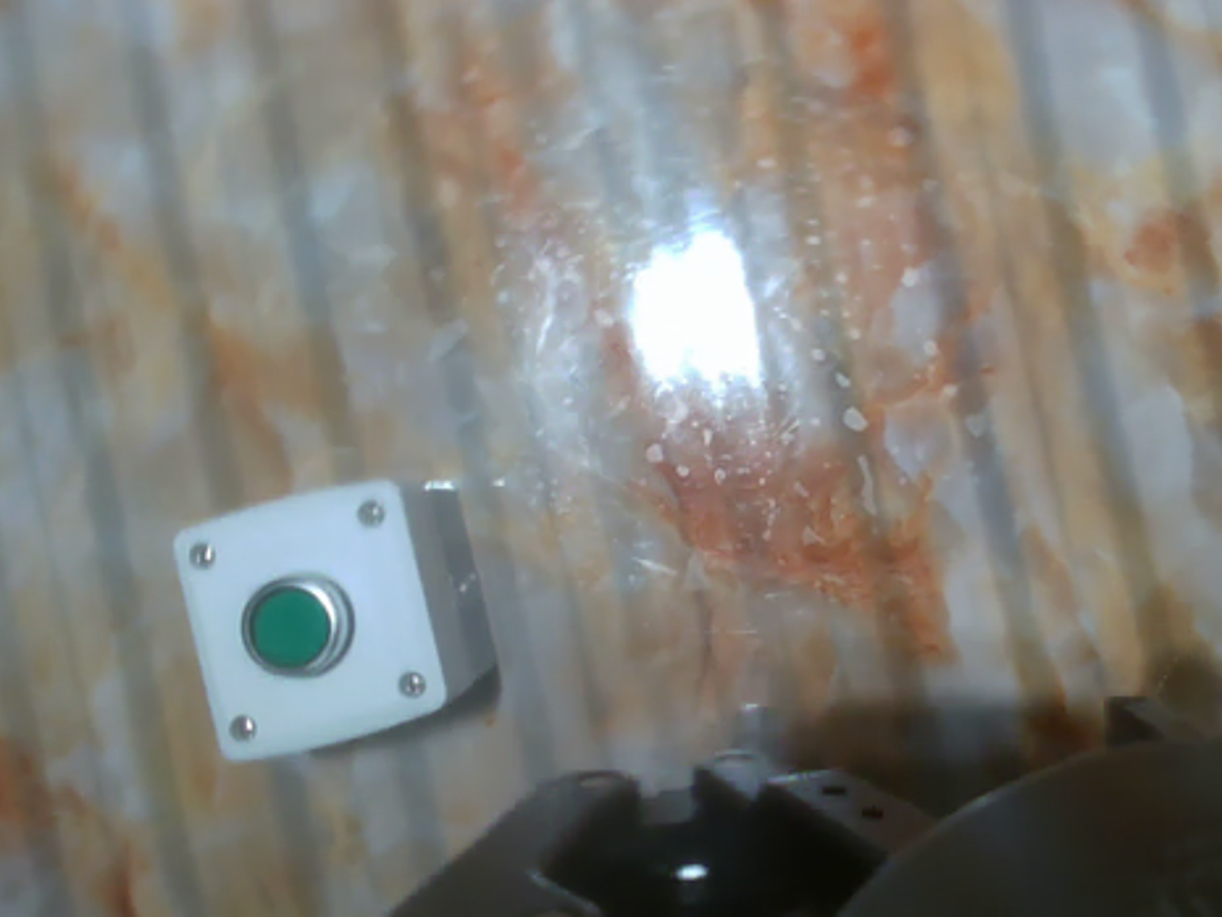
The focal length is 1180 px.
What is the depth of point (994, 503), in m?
0.433
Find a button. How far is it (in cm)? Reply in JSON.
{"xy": [295, 624], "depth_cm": 35.3}
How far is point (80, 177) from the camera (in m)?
0.439
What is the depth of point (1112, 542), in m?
0.433
